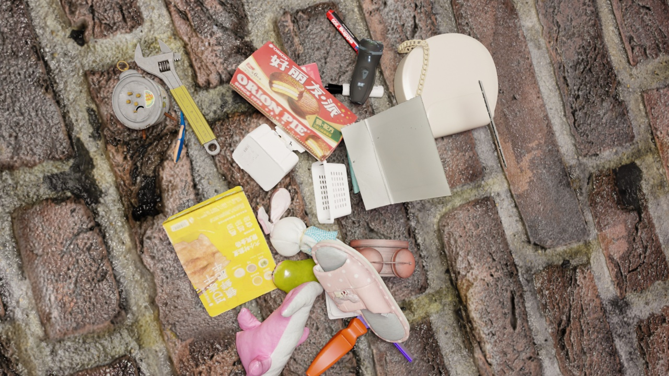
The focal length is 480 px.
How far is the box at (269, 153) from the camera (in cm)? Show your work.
Edge pixels: (246, 134), (287, 173)
Actual size across the view ≈ 11.4 cm
Size in the image = sqrt((287 - 246)^2 + (173 - 134)^2) = 57 px
Distance from the camera = focal length * actual size / size in the image = 480 * 11.4 / 57 = 96.0 cm
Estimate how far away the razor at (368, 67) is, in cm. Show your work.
Edge pixels: (372, 40), (357, 103)
Actual size across the view ≈ 13.6 cm
Size in the image = sqrt((372 - 357)^2 + (103 - 40)^2) = 65 px
Distance from the camera = focal length * actual size / size in the image = 480 * 13.6 / 65 = 100.4 cm
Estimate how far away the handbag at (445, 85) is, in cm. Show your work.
Edge pixels: (445, 33), (444, 136)
Actual size across the view ≈ 22.0 cm
Size in the image = sqrt((445 - 444)^2 + (136 - 33)^2) = 103 px
Distance from the camera = focal length * actual size / size in the image = 480 * 22.0 / 103 = 102.5 cm
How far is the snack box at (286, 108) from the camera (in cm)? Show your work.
Edge pixels: (245, 59), (341, 140)
Actual size across the view ≈ 24.6 cm
Size in the image = sqrt((341 - 245)^2 + (140 - 59)^2) = 126 px
Distance from the camera = focal length * actual size / size in the image = 480 * 24.6 / 126 = 93.7 cm
